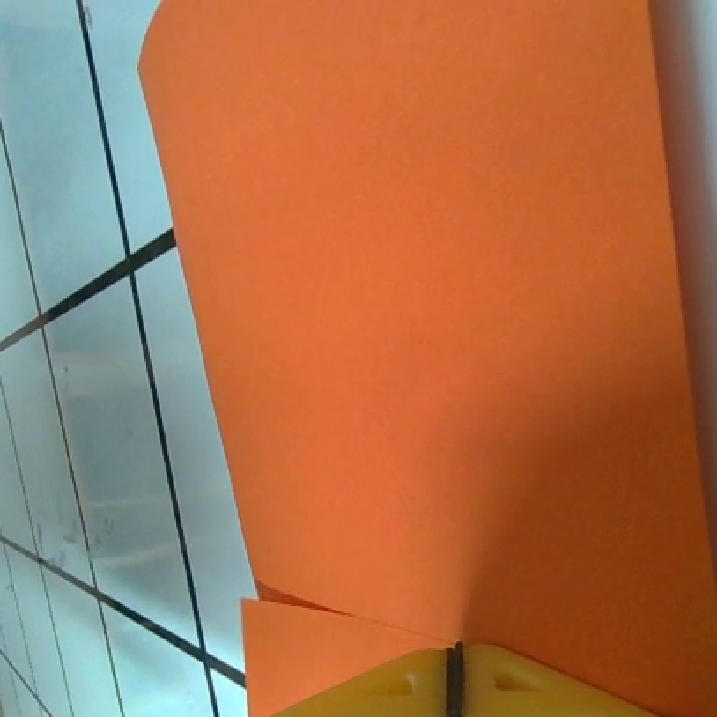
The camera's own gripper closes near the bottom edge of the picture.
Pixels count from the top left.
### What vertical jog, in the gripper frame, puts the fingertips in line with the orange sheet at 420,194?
up by 0.060 m

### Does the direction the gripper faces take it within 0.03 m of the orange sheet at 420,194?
no

